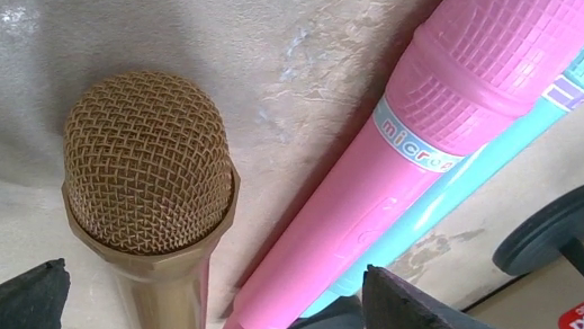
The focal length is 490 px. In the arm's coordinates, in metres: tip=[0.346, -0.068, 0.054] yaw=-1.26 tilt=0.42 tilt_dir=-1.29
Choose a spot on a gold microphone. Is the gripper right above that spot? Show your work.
Gold microphone: pixel (152, 183)
Where the gripper would land: (168, 172)
Gap right in the picture ≈ -0.014 m
Gap up in the picture ≈ 0.045 m, ignoring height (the point only appears below the landing spot because of the viewpoint)
Picture right, in the arm's axes = (cos(yaw), sin(yaw)) = (cos(-1.26), sin(-1.26)) = (0.306, -0.952)
Picture up, in the arm's axes = (-sin(yaw), cos(yaw)) = (0.952, 0.306)
Move = gap right × picture right + gap up × picture up = -0.014 × (0.306, -0.952) + 0.045 × (0.952, 0.306) = (0.039, 0.027) m
New position = tip + move = (0.346, -0.068) + (0.039, 0.027) = (0.385, -0.041) m
Distance to move = √(0.039² + 0.027²) = 0.047 m
Lined up (within 0.02 m)? 0.047 ≥ 0.02, so no
